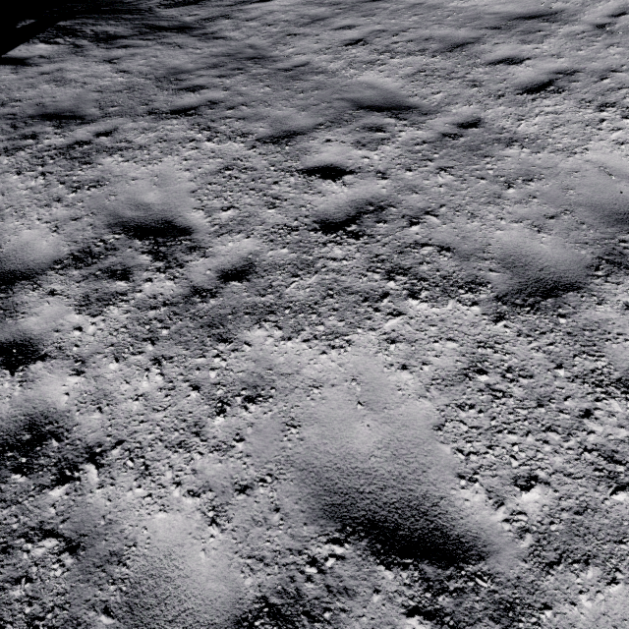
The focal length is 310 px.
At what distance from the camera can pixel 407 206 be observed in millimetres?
3834

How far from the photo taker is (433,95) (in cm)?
527

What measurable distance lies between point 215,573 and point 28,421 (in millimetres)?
2146

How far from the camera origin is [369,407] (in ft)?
8.55

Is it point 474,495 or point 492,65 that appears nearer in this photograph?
point 474,495

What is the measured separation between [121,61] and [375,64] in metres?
6.10

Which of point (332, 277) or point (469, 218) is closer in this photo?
point (332, 277)

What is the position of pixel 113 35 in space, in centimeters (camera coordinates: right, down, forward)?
(-575, -797, 899)

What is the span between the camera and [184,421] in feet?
8.82

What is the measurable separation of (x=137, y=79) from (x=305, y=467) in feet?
28.2

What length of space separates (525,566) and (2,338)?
496cm

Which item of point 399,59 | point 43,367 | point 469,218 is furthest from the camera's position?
point 399,59

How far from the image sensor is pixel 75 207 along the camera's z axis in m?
4.34

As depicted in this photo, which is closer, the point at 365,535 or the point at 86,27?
the point at 365,535

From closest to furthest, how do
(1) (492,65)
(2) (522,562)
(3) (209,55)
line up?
1. (2) (522,562)
2. (1) (492,65)
3. (3) (209,55)

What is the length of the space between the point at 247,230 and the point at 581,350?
3.58m

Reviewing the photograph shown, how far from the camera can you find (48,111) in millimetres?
6035

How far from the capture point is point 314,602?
2.02m

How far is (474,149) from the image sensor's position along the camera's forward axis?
4.33 meters

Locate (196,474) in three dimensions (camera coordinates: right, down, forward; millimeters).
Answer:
(-930, 1255, 2471)

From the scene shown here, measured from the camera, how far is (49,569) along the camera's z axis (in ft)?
7.27

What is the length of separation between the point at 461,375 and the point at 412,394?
1.49 feet

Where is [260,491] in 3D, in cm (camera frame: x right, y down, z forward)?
(-40, 134, 237)
